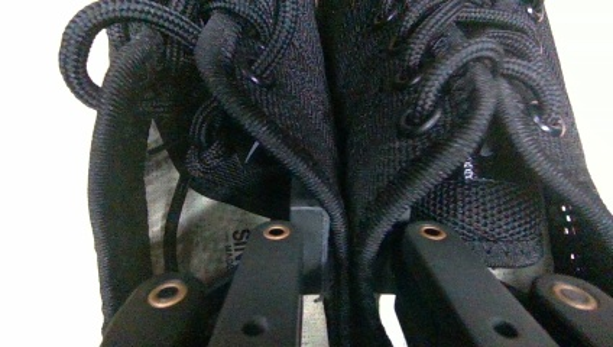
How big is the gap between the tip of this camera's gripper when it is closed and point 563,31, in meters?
0.174

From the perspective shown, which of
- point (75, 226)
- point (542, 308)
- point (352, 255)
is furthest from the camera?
point (75, 226)

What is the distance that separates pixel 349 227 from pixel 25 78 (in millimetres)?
211

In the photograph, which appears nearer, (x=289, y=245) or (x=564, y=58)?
(x=289, y=245)

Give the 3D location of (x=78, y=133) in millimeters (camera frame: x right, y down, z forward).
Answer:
(-128, -23, 175)

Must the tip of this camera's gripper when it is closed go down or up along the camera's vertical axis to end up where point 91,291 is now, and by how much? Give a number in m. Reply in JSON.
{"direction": "down", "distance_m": 0.054}

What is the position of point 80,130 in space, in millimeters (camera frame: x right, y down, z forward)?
(-128, -24, 175)

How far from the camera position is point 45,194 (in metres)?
0.171

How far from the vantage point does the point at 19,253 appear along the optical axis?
167mm

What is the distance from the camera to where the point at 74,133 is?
0.175 m

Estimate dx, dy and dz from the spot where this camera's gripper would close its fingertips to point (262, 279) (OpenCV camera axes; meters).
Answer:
(-0.018, 0.012, -0.055)

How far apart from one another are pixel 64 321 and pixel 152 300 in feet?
0.504

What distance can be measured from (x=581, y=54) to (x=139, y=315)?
23.8 centimetres

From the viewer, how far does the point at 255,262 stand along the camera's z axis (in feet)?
0.209

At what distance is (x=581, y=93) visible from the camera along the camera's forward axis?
6.77 inches

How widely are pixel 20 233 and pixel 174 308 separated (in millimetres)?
174

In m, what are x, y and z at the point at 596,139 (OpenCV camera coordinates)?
(0.157, -0.019, 0.168)

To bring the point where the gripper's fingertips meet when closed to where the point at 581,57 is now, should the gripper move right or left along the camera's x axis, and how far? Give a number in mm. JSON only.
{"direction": "right", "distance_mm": 145}

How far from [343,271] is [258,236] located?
2.5cm

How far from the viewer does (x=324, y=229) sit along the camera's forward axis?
3.20 inches

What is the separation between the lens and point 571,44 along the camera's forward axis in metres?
0.176

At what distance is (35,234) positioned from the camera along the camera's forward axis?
6.62 inches

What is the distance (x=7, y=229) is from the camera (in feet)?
0.554

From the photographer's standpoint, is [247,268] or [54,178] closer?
[247,268]

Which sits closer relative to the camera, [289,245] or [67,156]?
[289,245]

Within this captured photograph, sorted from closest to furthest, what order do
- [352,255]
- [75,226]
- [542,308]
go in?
[542,308], [352,255], [75,226]

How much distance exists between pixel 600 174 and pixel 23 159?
315 mm
